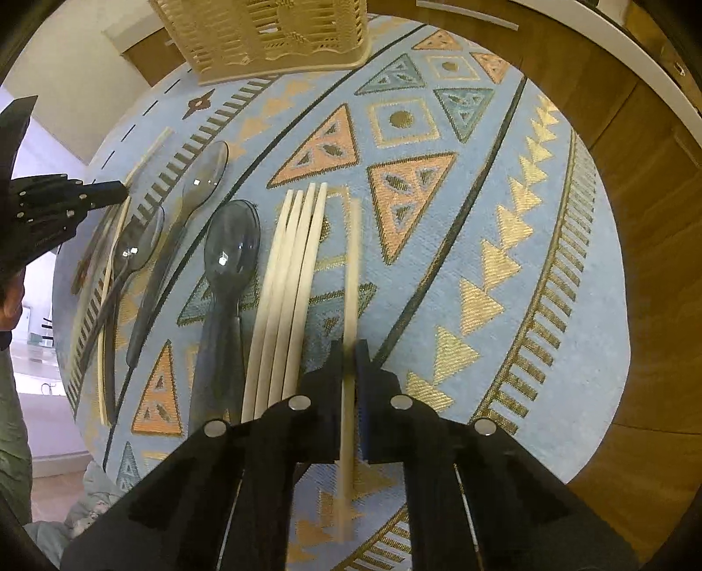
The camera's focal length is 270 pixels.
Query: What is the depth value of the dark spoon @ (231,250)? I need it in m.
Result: About 0.144 m.
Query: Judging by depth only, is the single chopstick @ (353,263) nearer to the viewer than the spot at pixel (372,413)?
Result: No
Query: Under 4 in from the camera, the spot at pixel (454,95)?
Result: No
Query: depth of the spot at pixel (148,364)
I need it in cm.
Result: Its depth is about 13.9 cm.
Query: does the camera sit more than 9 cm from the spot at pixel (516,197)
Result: Yes
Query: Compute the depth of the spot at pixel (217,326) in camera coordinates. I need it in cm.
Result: Somewhere near 13.6 cm.
